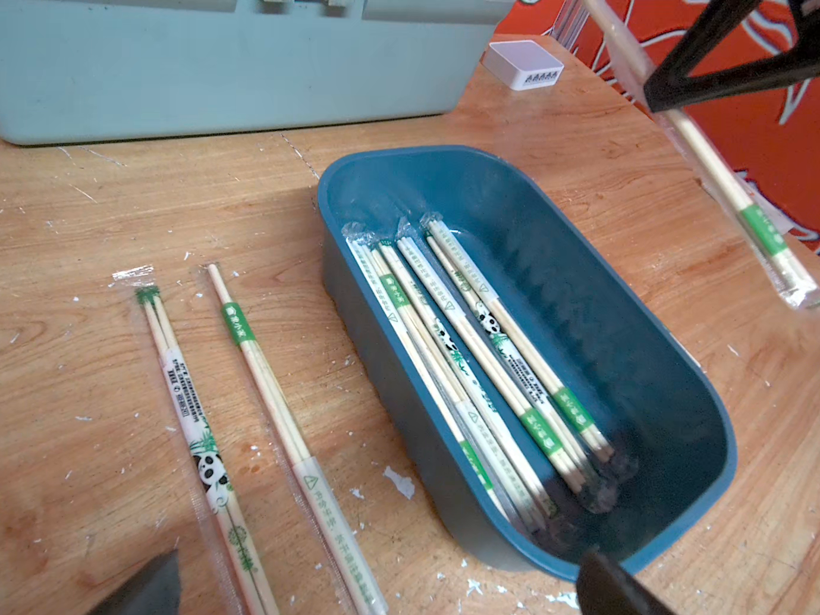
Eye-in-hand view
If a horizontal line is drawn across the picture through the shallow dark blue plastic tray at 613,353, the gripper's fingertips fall below it.
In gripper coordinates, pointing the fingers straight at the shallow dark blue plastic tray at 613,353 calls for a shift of 15.4 cm right and 3.2 cm down.
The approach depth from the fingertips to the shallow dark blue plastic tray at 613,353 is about 16.5 cm.
